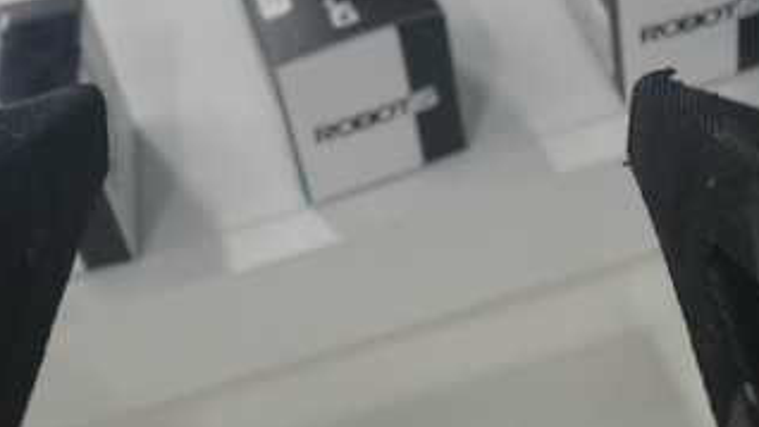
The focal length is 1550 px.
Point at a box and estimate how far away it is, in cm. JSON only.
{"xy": [344, 15], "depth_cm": 40.7}
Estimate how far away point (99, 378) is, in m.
0.444
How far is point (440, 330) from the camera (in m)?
0.470
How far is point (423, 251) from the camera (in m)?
0.439
